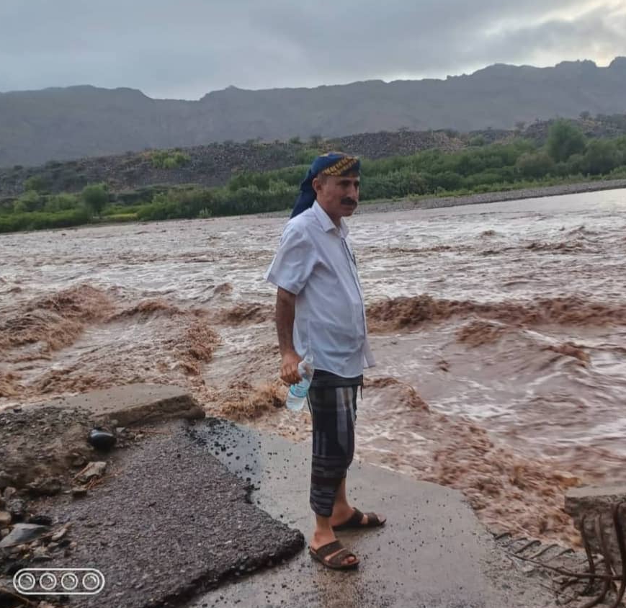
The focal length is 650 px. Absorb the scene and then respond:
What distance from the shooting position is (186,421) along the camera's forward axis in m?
5.07

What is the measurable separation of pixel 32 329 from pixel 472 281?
7529 millimetres

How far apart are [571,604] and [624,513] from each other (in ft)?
1.39

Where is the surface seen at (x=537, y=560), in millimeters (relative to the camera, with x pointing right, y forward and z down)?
(1026, 2962, 1169)

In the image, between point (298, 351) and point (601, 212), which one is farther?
point (601, 212)

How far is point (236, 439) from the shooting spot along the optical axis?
4.74m

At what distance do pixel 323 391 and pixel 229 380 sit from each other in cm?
447

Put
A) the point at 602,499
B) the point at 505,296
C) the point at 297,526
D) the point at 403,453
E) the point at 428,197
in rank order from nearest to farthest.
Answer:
the point at 602,499, the point at 297,526, the point at 403,453, the point at 505,296, the point at 428,197

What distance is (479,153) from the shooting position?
57.2m

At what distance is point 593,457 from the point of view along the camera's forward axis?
484cm

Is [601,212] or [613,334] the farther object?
[601,212]

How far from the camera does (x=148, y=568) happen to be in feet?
9.48

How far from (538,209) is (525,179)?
2464 cm

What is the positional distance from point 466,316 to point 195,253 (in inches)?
523

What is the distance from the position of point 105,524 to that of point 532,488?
269 centimetres

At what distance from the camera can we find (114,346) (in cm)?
921

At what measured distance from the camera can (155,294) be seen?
13.4 meters

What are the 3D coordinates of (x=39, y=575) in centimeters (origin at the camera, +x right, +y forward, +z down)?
(-121, 288, 120)

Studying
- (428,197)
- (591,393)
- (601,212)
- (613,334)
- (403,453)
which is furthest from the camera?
(428,197)

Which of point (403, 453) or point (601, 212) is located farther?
point (601, 212)

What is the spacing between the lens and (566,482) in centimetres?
446

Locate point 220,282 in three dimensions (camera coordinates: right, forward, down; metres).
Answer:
(-2.01, 14.09, -0.46)

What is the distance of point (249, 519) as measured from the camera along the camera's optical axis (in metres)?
3.34
